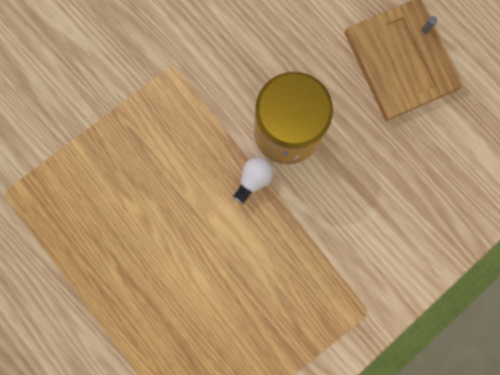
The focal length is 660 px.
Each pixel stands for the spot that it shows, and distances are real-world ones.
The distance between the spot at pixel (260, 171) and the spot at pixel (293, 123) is 8.8 cm.
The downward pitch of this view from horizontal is 83°.
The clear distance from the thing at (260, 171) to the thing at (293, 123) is 0.5 cm.
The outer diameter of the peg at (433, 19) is 0.9 cm.
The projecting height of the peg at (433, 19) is 3.0 cm.
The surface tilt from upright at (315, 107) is 90°.
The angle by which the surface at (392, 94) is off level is 0°.
